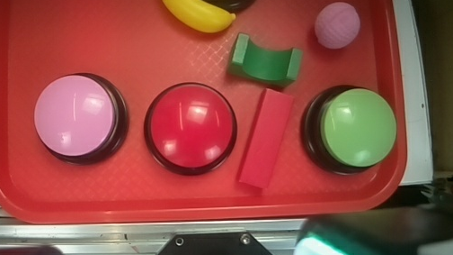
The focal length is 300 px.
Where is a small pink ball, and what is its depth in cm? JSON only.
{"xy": [338, 23], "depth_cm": 26.6}
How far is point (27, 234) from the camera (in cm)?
28.4
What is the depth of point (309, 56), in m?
0.296
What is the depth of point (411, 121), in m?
0.300
